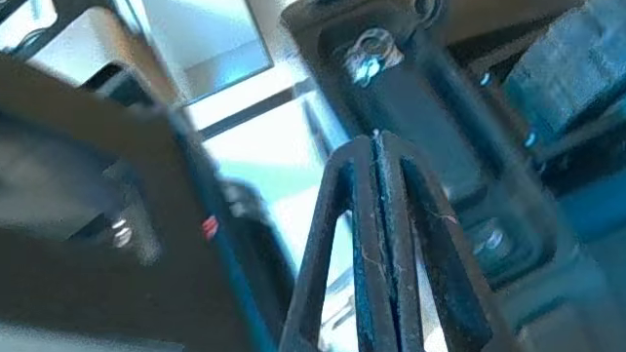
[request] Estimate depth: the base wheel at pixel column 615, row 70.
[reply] 339 millimetres
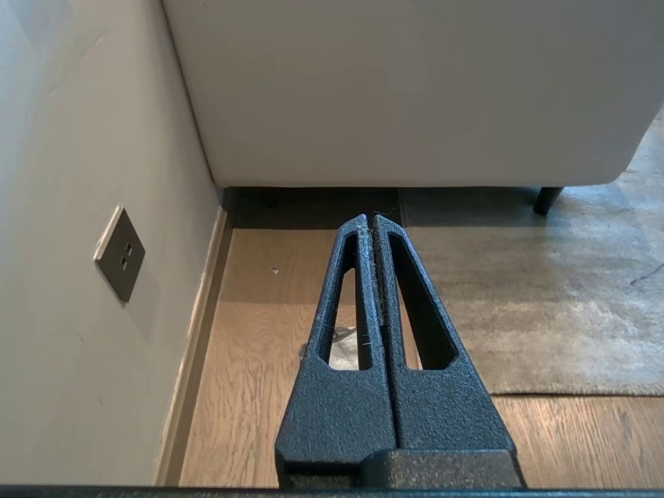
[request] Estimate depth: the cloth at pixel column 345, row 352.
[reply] 762 millimetres
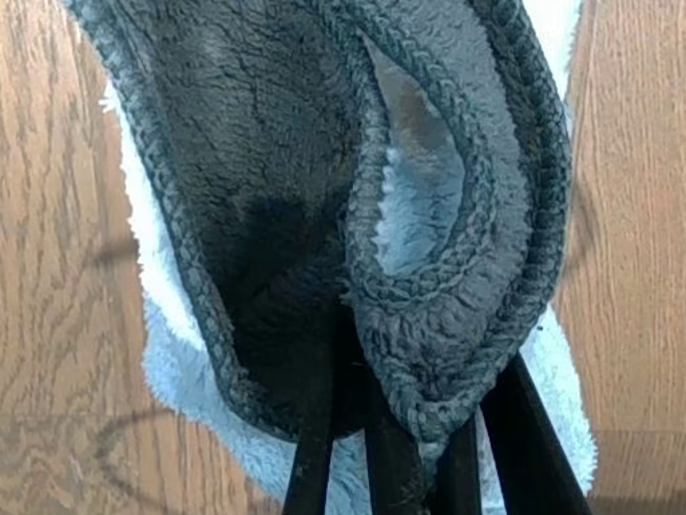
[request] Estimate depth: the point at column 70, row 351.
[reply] 502 millimetres
